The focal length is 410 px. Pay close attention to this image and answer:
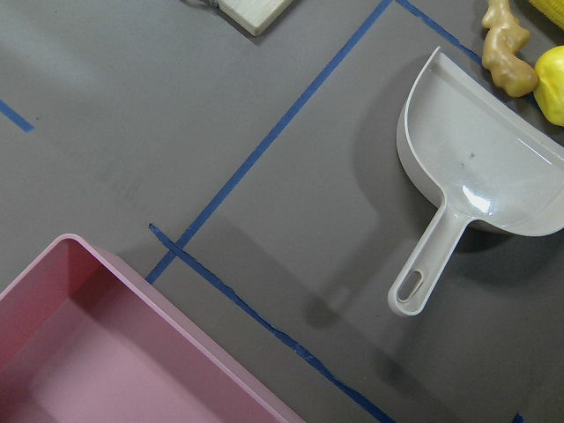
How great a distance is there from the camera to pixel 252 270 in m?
0.43

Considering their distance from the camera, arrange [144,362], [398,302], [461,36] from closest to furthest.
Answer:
[398,302], [144,362], [461,36]

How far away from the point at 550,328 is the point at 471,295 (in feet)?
0.31

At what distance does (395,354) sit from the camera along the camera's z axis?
16.92 inches

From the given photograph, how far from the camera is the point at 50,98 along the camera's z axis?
0.45 m

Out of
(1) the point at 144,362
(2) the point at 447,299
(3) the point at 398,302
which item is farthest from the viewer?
(2) the point at 447,299

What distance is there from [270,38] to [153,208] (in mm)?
237

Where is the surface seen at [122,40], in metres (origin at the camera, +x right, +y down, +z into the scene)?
(-0.181, -0.197, 0.464)

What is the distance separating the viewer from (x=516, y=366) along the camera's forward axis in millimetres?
437

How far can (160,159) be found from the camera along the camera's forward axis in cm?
44.5

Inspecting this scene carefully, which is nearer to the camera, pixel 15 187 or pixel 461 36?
pixel 15 187

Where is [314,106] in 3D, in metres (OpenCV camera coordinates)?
(0.036, -0.123, 0.467)

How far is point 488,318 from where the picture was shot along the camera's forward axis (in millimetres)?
443

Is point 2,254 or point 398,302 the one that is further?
point 2,254

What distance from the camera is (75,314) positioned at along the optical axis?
0.41 meters

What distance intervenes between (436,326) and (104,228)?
1.202 ft

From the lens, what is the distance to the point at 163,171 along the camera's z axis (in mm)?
443

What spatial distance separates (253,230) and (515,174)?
306mm

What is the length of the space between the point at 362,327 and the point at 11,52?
0.49 m

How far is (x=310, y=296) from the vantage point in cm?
43.3

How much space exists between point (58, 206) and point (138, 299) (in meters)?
0.13

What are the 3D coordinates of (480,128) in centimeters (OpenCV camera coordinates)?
(23.0, -9.9, 47.5)

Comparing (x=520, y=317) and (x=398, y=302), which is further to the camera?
(x=520, y=317)
